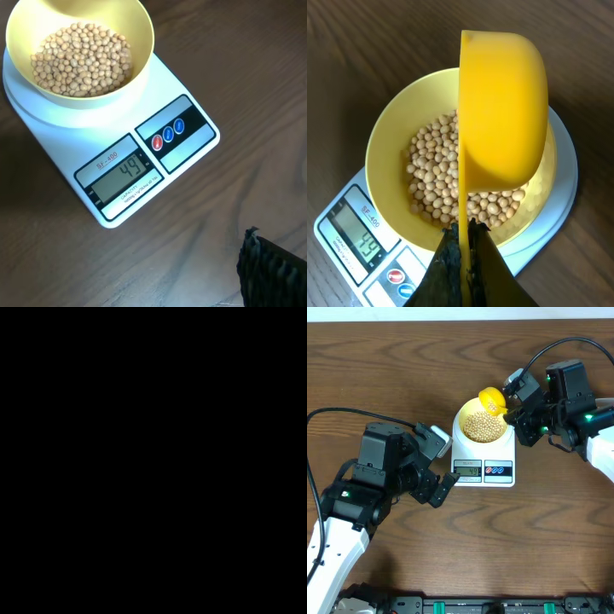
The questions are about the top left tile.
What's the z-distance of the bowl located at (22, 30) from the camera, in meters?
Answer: 0.219 m
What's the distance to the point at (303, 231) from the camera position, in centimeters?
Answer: 29.7 cm
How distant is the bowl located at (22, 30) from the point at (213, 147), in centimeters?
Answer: 20.7 cm
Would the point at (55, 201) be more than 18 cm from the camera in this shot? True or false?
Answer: true
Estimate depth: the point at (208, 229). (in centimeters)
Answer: 27.6 cm
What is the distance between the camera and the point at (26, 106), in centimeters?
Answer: 23.7 cm
